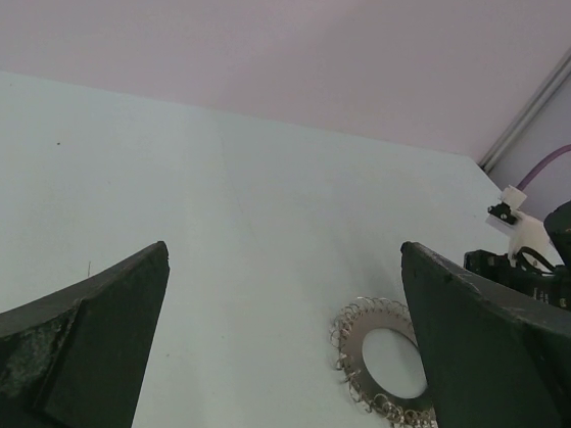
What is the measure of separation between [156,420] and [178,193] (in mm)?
297

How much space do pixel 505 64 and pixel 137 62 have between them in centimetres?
75.5

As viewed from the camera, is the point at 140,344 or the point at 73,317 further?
the point at 140,344

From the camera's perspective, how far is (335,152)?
0.793 m

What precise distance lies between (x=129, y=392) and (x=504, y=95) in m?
1.026

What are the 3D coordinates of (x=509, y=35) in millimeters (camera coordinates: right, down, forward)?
(460, -367, 802)

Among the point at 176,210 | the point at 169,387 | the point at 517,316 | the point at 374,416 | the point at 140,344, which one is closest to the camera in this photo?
the point at 517,316

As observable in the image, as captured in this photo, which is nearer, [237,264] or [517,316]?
[517,316]

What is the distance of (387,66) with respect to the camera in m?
0.784

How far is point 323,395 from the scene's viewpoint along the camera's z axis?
1.323ft

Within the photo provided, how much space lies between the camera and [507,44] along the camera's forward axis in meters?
0.817

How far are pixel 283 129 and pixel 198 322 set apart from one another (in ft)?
1.558

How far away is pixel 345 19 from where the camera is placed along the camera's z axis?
2.284ft

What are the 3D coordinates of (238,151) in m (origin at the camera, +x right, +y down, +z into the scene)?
(-0.080, -0.106, 0.676)

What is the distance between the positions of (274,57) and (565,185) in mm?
707

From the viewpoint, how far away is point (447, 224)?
0.740 meters

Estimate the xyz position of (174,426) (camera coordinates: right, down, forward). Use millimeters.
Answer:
(-93, 176, 333)

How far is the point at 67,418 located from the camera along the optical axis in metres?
0.084

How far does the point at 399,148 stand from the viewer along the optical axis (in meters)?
0.911

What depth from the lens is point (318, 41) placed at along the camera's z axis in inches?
27.98

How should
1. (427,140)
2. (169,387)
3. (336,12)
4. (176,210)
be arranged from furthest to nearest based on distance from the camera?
(427,140)
(336,12)
(176,210)
(169,387)

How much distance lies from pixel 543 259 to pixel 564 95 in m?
0.712
